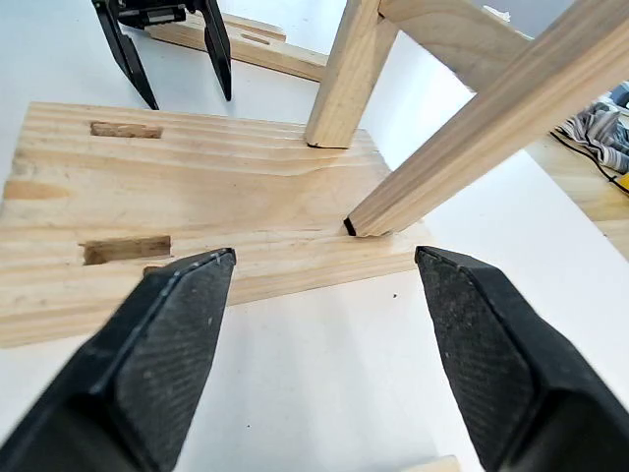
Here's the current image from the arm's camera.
How much more depth does pixel (107,251) have than pixel (464,259) (centimetres)? Reply in plain English.
Answer:
Something like 7.2 centimetres.
The board seen at (198,225) is how far from the camera (centimetres)? Reply in plain English.
Answer:
I'd say 16.9 centimetres.
How far into the scene is pixel (498,91), counting from the camera (centimetres)? Reply in plain English.
Answer:
11.6 centimetres from the camera.
camera to pixel (577,59) longer than camera to pixel (71,237)? Yes or no?
Answer:
no
Range to pixel (333,427) (centimetres)? Reply in plain English.
Answer:
Maybe 15.1 centimetres.
Give me the depth of pixel (225,172). [centimetres] Reply in plain English.
Answer:
Depth: 19.9 centimetres.
Measure pixel (107,251) to the board seen at (198,225), straight line. [centimetres] Reply in plain English.
Answer:
Close to 4.5 centimetres.
